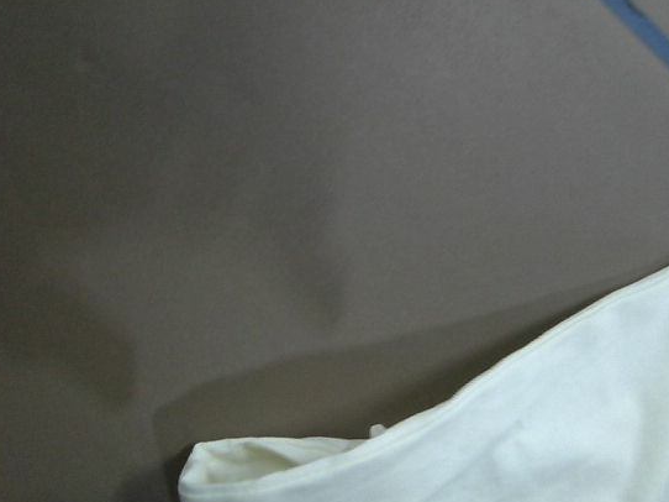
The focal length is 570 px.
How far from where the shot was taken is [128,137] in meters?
0.161

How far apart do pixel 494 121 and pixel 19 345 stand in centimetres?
16.5

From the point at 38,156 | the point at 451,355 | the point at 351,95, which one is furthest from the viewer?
the point at 451,355

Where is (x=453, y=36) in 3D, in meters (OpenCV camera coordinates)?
(0.039, -0.070, 0.188)

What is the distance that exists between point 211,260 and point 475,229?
0.303ft

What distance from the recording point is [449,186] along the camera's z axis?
0.646ft

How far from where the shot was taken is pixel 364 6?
176mm

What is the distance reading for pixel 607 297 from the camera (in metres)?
0.227

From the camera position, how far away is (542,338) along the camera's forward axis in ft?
0.719

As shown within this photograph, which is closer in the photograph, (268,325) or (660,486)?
(268,325)

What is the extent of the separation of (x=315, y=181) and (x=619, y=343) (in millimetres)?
144

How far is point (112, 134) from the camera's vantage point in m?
0.159

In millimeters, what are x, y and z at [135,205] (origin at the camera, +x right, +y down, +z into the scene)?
(-57, -13, 164)

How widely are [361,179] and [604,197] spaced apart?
0.100m

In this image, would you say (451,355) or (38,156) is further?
(451,355)

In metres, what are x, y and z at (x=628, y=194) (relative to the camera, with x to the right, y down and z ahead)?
(0.113, -0.022, 0.223)

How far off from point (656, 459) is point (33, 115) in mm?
270

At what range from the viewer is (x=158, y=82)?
0.529 feet

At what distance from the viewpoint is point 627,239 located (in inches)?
8.91

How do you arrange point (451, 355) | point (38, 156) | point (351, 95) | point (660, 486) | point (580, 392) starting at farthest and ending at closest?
point (660, 486) > point (580, 392) > point (451, 355) > point (351, 95) > point (38, 156)

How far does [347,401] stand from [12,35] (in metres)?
0.148

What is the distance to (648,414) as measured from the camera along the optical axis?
0.800 feet

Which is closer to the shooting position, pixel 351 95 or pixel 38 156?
pixel 38 156
